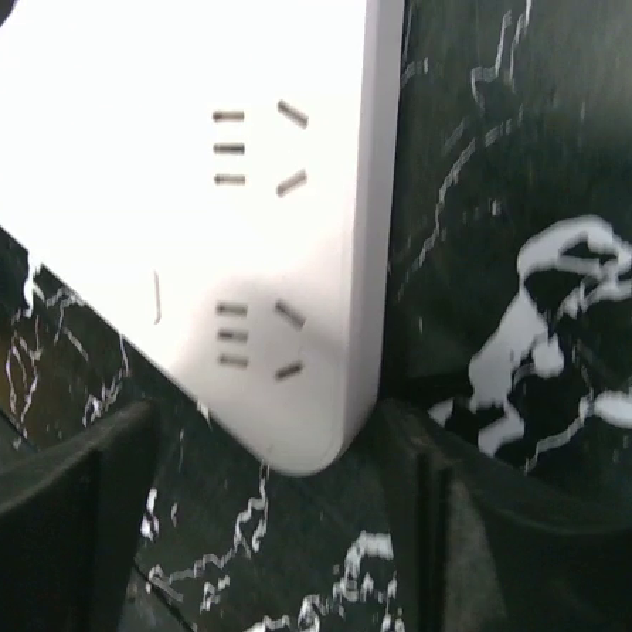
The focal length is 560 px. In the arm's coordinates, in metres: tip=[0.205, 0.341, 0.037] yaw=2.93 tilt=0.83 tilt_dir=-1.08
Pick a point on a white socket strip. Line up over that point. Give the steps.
White socket strip: at (189, 156)
Where the gripper would land: (268, 408)
Offset right in the picture ≈ -0.006 m
Offset up in the picture ≈ 0.063 m
Picture right, in the arm's axes = (cos(yaw), sin(yaw)) = (cos(2.93), sin(2.93)) = (-0.978, 0.210)
Picture up, in the arm's axes = (-sin(yaw), cos(yaw)) = (-0.210, -0.978)
Move = offset right × picture right + offset up × picture up = -0.006 × (-0.978, 0.210) + 0.063 × (-0.210, -0.978) = (-0.007, -0.063) m
Goal = tip + move = (0.205, 0.341) + (-0.007, -0.063) = (0.198, 0.278) m
Length of the move = √((-0.007)² + (-0.063)²) = 0.063 m
Already lined up (within 0.02 m)? 0.063 ≥ 0.02, so no
